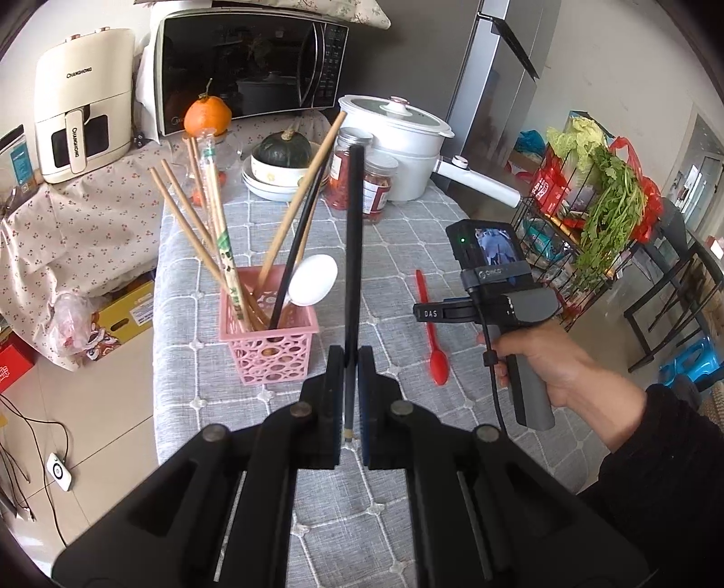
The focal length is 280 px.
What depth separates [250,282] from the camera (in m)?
0.237

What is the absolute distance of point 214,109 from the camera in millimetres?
323

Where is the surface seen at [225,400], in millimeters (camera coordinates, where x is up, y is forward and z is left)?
(-113, 237, 122)

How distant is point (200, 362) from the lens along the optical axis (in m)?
0.257

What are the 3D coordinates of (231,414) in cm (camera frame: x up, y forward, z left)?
(-12.4, 22.8, 11.3)

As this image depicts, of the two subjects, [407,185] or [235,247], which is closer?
[235,247]

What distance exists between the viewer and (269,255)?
0.686 feet

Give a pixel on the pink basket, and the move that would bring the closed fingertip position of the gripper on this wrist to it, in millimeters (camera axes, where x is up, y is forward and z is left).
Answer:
(267, 335), offset (-2, 61, 59)

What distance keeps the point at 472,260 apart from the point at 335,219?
28.8cm

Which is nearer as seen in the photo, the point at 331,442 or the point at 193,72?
the point at 331,442

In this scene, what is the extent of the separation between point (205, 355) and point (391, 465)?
10.24 inches

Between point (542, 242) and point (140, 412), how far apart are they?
3.164 ft

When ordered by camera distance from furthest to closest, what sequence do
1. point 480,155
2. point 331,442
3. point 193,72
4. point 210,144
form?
point 480,155
point 193,72
point 210,144
point 331,442

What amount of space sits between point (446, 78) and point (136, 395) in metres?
1.068

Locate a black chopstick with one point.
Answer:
(354, 253)

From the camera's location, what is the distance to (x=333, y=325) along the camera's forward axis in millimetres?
325

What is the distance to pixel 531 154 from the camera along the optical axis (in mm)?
1957

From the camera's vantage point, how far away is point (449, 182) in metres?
0.701

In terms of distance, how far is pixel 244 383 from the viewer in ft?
0.817
